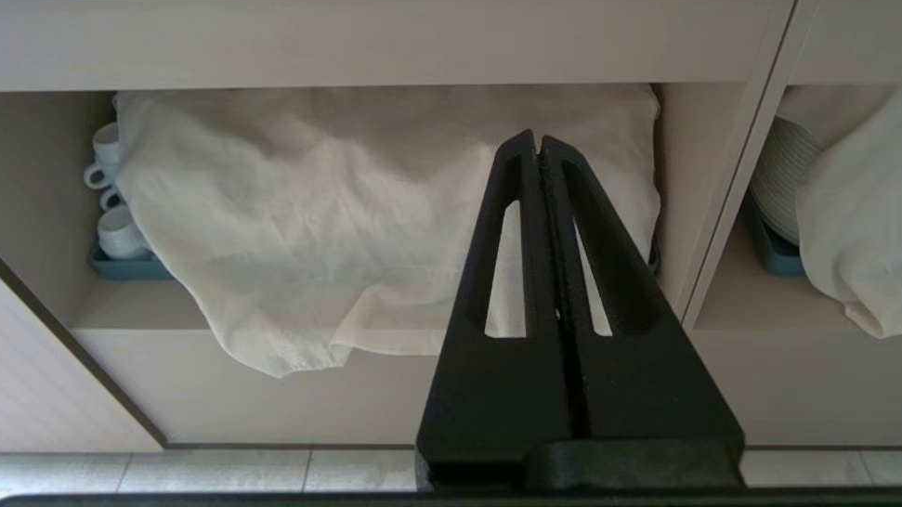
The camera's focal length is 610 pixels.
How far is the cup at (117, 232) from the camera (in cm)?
86.8
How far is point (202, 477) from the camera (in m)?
1.013
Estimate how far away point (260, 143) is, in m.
0.789
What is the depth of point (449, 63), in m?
0.512
